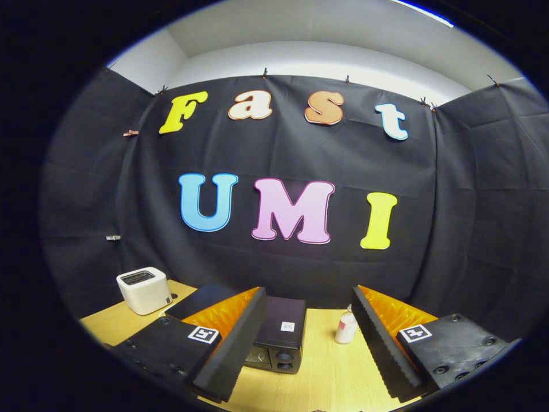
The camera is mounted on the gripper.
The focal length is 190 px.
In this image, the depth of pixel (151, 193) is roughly nine hundred fifty-one millimetres.
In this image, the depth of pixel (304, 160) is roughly eight hundred eighty-one millimetres.
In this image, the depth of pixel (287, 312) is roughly four hundred one millimetres.
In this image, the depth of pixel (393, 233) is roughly eight hundred nineteen millimetres.
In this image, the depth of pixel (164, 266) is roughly nine hundred fifty-four millimetres.
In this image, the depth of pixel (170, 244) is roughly nine hundred twenty-six millimetres.
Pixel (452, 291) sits five hundred fifty-two millimetres from the camera.
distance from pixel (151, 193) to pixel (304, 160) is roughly nine hundred five millimetres
